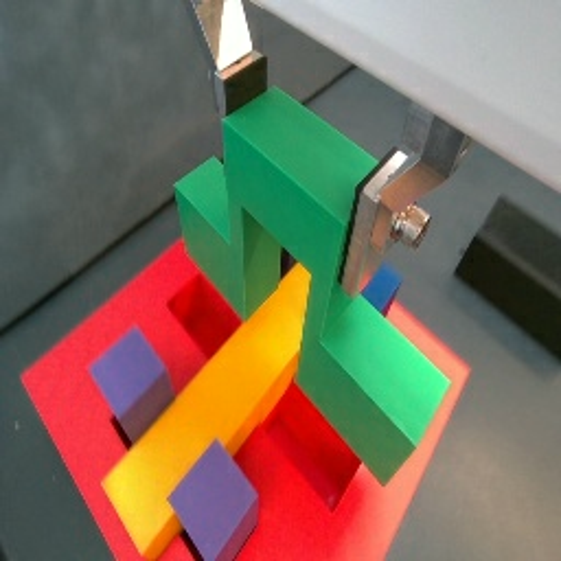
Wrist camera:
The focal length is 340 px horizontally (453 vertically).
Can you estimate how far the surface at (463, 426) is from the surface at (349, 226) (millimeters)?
246 mm
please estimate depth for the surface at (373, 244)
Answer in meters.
0.11 m
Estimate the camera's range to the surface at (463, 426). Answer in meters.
0.29 m
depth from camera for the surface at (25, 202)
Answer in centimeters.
31 cm
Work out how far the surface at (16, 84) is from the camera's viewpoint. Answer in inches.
12 in
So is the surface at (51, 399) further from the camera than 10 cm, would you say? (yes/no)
yes
